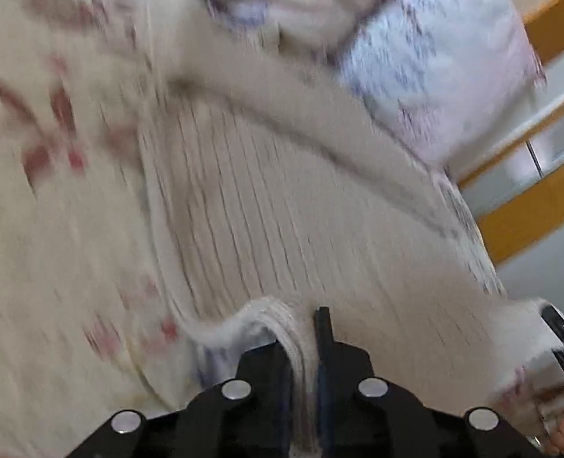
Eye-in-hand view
Work out how far the spot at pixel <444, 87> is from the camera's viewpoint.
[A] 55.5 centimeters
[B] 95.6 centimeters
=> [A] 55.5 centimeters
Need to know if the spot at pixel <146, 105> is further from the camera than the spot at pixel <212, 97>.
[A] Yes
[B] No
=> [B] No
What depth would a depth sensor at the camera report for the spot at pixel <269, 429>?
[A] 1.8 centimeters
[B] 6.9 centimeters
[C] 3.6 centimeters
[D] 13.4 centimeters
=> [B] 6.9 centimeters
Which is closer to the camera if you compare the spot at pixel <36, 287> and the spot at pixel <115, 43>?
[A] the spot at pixel <36, 287>
[B] the spot at pixel <115, 43>
=> [A] the spot at pixel <36, 287>
